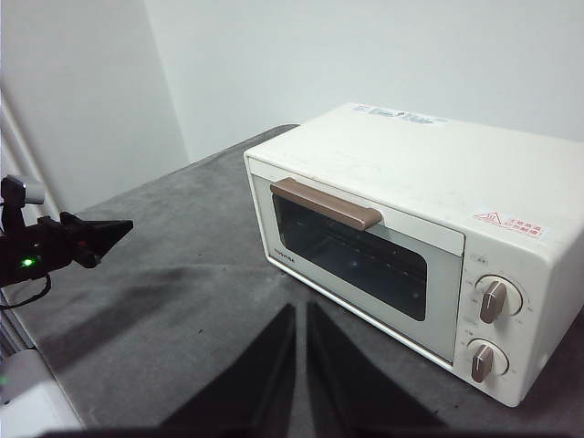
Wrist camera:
the point at (520, 351) camera range: 34.2 centimetres
the point at (414, 318) z distance from camera: 42.9 centimetres
more distant: the point at (81, 88) or the point at (50, 353): The point at (81, 88)
the point at (6, 156) depth: 123.6 centimetres
the point at (562, 156) depth (from camera): 40.3 centimetres
